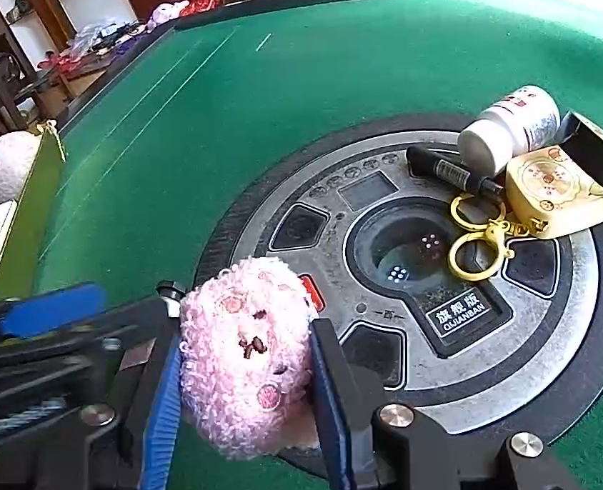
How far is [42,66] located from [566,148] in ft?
9.308

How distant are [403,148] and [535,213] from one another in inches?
4.17

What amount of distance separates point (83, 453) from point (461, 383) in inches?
5.77

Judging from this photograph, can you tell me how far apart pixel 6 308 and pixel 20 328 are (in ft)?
0.038

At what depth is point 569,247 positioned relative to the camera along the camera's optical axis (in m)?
0.190

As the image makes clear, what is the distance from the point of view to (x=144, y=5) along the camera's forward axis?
2145 mm

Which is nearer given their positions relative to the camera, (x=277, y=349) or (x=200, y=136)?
(x=277, y=349)

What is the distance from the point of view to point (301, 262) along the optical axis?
23.2cm

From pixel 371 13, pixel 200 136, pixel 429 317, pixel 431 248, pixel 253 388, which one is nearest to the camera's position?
pixel 253 388

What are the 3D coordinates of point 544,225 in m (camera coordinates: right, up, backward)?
(0.119, 0.008, -0.190)

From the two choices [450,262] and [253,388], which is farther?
[450,262]

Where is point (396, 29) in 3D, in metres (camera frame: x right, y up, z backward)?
(0.102, 0.215, -0.402)

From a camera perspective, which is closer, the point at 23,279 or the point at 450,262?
the point at 450,262

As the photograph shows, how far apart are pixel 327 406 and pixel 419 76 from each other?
1.002 ft

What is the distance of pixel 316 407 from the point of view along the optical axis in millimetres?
102

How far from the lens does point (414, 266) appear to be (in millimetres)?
211

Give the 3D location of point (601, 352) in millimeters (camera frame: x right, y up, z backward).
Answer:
(131, -47, -153)

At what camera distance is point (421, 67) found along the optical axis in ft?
1.107

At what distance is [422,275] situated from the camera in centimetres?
20.6

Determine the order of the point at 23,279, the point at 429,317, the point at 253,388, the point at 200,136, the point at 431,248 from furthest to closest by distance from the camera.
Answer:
the point at 200,136 → the point at 23,279 → the point at 431,248 → the point at 429,317 → the point at 253,388

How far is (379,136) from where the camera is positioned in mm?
287

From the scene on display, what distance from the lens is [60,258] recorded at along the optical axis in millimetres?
292

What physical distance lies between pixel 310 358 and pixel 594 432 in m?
0.126
